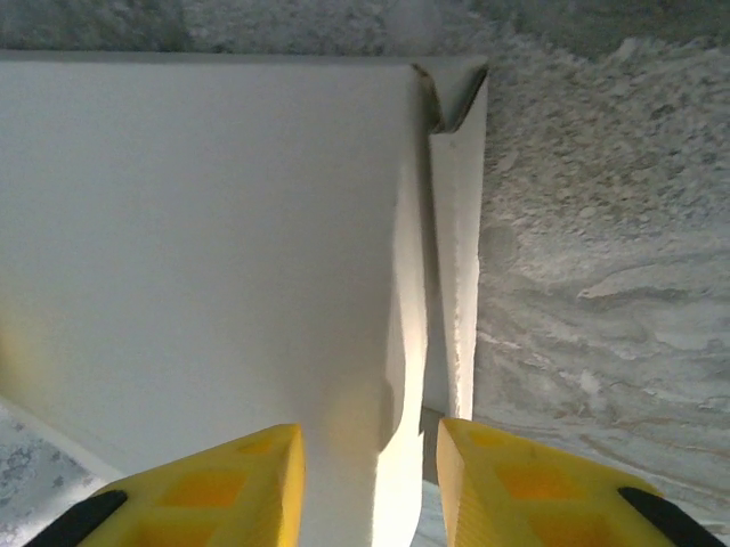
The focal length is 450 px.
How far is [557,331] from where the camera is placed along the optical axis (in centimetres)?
12.2

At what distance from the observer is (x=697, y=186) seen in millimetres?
84

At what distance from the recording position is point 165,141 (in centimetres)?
8.9

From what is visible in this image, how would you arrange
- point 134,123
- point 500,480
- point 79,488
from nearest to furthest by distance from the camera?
point 500,480 < point 134,123 < point 79,488

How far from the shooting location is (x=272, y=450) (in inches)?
3.04

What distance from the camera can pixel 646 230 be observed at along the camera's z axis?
9.3 cm

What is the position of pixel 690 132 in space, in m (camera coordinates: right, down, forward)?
(0.058, -0.025, 0.079)

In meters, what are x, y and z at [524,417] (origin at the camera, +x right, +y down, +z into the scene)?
(0.054, 0.050, 0.153)

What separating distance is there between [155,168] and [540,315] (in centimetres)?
10.2

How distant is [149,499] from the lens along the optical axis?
2.47 inches

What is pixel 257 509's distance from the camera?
6.0cm

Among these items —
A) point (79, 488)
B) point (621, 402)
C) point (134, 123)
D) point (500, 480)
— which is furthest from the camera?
point (79, 488)

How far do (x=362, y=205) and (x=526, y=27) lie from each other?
45mm

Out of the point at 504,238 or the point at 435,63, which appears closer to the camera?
the point at 435,63

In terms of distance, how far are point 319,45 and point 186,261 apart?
0.191 feet

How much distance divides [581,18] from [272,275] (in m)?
0.072

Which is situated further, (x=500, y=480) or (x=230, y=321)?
(x=230, y=321)

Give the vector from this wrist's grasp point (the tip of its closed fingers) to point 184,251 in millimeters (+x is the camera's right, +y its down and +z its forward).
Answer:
(-41, -40, 5)

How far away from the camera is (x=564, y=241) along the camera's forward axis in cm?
10.4

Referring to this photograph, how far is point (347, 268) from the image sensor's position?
0.081 metres

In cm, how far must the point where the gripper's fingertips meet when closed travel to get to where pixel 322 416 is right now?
1.3

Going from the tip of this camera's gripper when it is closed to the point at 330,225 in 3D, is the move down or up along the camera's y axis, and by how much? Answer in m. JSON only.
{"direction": "up", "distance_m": 0.044}

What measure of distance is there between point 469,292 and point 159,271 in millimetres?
76

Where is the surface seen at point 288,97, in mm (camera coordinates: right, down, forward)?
(-13, -30, 74)

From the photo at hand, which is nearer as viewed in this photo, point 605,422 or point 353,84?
point 353,84

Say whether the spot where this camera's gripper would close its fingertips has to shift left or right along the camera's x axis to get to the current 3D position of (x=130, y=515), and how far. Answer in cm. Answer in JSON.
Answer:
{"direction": "left", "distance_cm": 3.3}

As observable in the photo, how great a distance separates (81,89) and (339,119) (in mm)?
65
